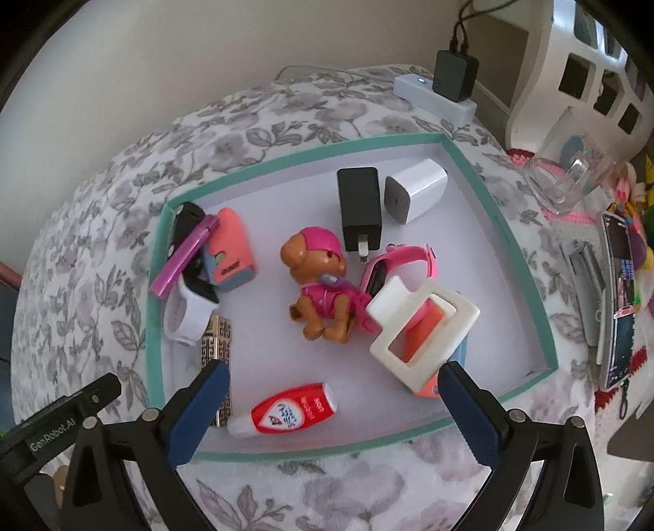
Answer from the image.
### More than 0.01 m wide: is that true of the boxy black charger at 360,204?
Yes

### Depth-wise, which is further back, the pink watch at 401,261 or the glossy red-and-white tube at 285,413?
pink watch

